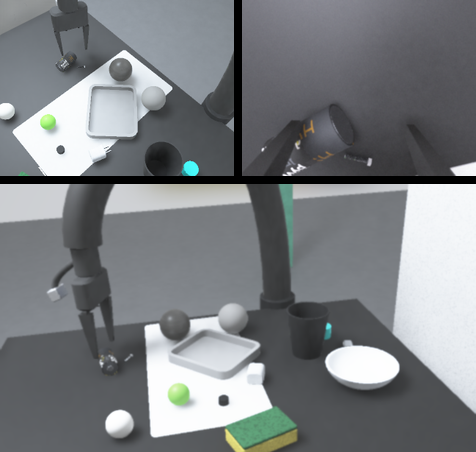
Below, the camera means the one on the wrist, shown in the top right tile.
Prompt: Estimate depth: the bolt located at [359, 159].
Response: Approximately 0.165 metres.

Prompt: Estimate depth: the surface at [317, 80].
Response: Approximately 0.142 metres.

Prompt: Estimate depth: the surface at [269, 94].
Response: Approximately 0.147 metres.

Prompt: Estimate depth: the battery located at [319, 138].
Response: Approximately 0.123 metres.

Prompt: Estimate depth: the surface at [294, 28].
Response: Approximately 0.128 metres.

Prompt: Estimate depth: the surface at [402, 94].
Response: Approximately 0.146 metres.

